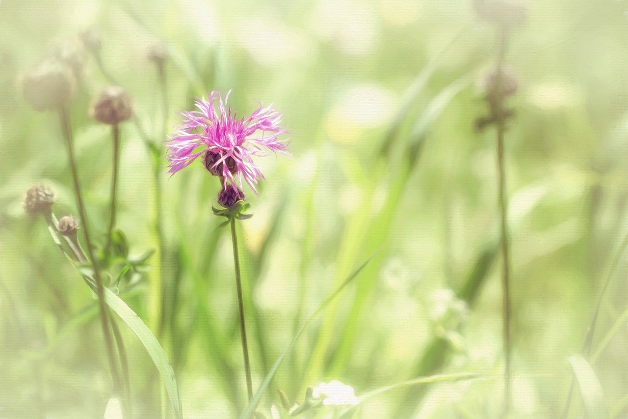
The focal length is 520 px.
The knapweed flower head @ (226, 141) has a width of 4.5 cm.
The physical width of the dried seed head @ (49, 85) comes out to 2.2 cm.
Comparing the curved grass blade @ (295, 339) and the flower stem @ (505, 219), the smaller distance from the camera belongs to the curved grass blade.
Between the knapweed flower head @ (226, 141) and the brown seed pod @ (113, 105), the greater distance from the camera belongs to the brown seed pod.
